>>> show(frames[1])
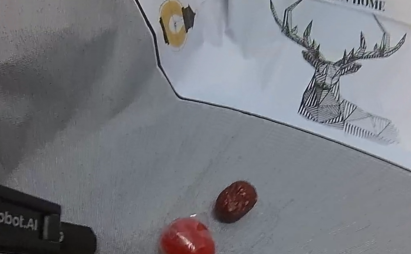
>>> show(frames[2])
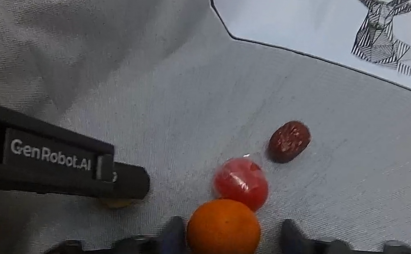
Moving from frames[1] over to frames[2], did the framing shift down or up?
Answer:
down
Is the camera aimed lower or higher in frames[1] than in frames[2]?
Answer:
higher
